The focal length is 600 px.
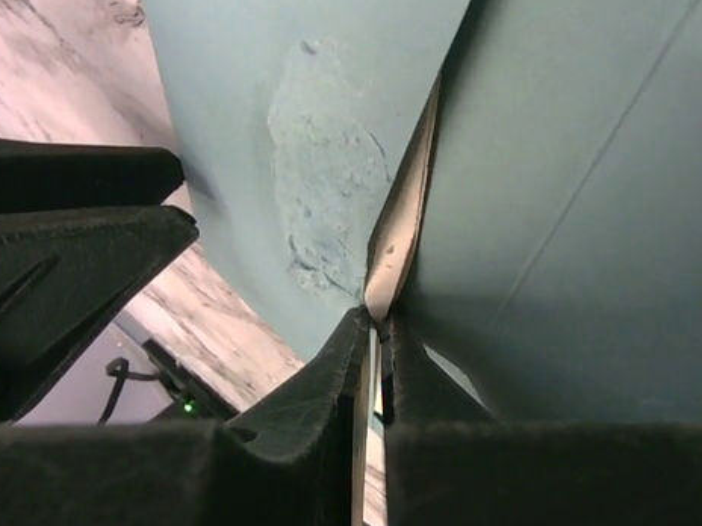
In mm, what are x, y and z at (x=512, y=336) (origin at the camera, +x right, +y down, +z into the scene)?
(32, 15, 117)

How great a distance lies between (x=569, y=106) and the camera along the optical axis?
0.248ft

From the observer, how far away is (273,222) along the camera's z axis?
17.0cm

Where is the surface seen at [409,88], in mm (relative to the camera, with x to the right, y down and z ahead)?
(9, -28, 95)

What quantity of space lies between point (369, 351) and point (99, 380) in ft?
2.351

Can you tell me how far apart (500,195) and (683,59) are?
0.038 meters

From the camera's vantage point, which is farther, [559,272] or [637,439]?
[559,272]

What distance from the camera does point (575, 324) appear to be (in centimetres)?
10.1

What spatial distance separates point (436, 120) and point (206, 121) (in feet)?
0.288

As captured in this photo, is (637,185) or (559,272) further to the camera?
(559,272)

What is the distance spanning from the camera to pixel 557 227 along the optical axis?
0.091 metres

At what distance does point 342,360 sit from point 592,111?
0.193 ft

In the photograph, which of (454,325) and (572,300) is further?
(454,325)

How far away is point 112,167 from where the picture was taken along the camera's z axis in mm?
187

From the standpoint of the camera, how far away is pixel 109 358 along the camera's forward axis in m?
0.748

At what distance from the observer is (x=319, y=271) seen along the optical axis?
0.164m

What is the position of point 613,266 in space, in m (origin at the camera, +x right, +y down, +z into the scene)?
(0.040, 0.001, 0.087)

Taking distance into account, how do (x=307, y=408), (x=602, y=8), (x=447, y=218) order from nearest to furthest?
(x=602, y=8), (x=307, y=408), (x=447, y=218)

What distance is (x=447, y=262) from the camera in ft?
0.387

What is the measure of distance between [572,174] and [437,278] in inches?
1.85

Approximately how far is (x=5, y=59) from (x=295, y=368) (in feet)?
0.693

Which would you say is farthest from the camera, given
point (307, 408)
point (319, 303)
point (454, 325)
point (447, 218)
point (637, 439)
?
point (319, 303)

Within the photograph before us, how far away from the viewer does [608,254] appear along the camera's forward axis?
0.282 feet
